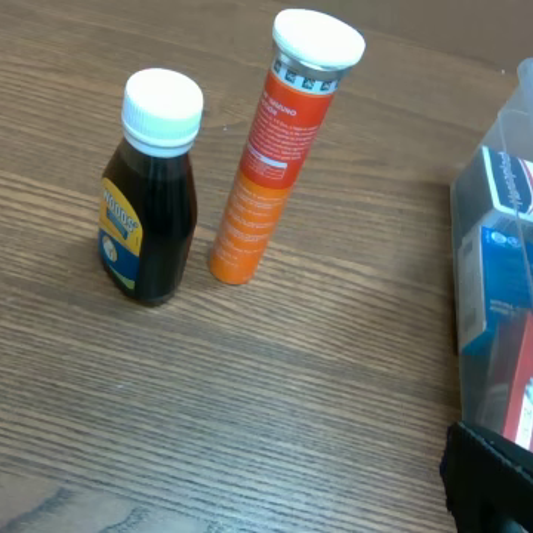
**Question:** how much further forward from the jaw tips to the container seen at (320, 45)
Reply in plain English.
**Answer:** I'd say 11.5 cm.

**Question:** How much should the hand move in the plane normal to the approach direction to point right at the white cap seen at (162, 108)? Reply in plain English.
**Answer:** It's 1.7 cm to the left and 4.8 cm up in the gripper's frame.

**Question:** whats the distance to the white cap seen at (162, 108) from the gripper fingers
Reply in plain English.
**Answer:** 12.0 cm away.

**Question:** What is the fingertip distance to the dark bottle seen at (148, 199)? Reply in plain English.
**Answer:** 12.3 cm from the fingertips.

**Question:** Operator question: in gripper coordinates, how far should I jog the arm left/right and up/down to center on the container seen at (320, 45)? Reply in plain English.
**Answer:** The in-plane displacement from the gripper axis to the container seen at (320, 45) amounts to 3.9 cm to the right and 6.8 cm up.

